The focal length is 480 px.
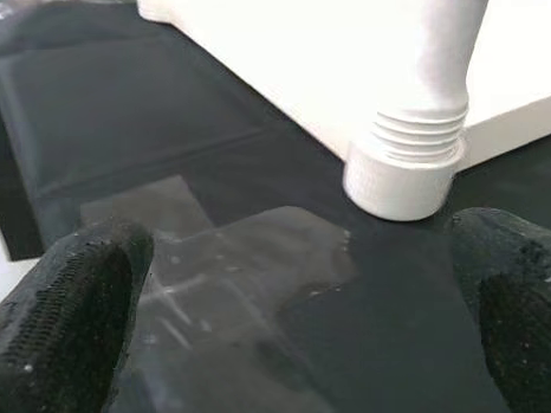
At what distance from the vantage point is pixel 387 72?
0.785ft

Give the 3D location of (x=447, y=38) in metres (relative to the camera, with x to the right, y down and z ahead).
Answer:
(0.076, -0.075, 0.216)

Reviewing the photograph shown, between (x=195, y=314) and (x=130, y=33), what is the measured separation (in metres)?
0.33

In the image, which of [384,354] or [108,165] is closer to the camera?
[384,354]

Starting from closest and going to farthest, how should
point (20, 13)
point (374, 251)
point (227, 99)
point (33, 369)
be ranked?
point (33, 369), point (374, 251), point (227, 99), point (20, 13)

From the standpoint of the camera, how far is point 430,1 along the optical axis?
0.21 meters

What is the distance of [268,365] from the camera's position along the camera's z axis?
20.4cm

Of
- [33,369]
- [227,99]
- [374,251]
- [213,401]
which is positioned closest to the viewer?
[33,369]

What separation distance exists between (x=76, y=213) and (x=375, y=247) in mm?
158

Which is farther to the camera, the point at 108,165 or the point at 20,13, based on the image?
the point at 20,13

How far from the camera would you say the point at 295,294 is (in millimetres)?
231

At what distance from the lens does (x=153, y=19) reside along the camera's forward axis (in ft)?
1.58

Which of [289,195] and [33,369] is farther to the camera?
[289,195]

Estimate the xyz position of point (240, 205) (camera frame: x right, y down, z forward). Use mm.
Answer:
(-20, 0, 273)

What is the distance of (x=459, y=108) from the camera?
238 mm

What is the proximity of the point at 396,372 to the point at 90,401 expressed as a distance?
15.6 centimetres

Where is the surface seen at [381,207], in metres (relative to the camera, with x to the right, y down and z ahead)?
(0.058, 0.001, 0.272)

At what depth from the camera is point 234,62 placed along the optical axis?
1.293ft

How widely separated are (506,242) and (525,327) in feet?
0.04

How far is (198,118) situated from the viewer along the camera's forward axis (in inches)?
13.42

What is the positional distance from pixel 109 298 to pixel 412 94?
19.3 cm

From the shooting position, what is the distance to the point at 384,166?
252 mm

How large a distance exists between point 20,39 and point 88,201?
0.25 metres
